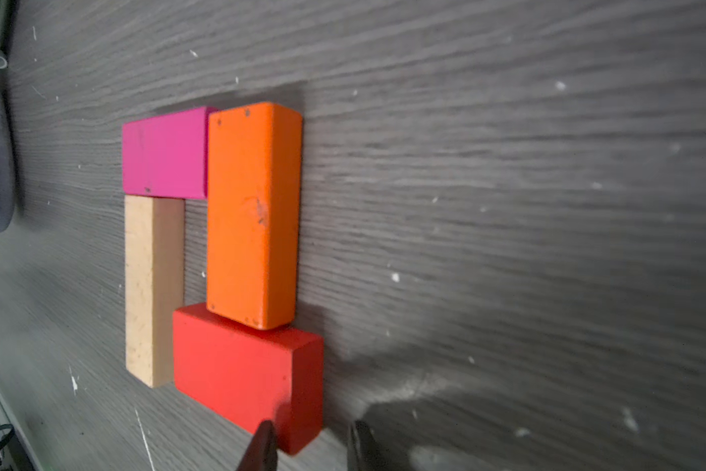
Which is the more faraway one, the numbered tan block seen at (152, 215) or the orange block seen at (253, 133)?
numbered tan block

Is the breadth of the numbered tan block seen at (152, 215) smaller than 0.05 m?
Yep

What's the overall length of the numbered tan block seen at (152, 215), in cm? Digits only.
7.3

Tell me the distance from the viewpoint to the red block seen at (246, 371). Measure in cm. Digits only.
10.4

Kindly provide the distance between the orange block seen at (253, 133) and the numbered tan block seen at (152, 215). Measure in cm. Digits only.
6.4

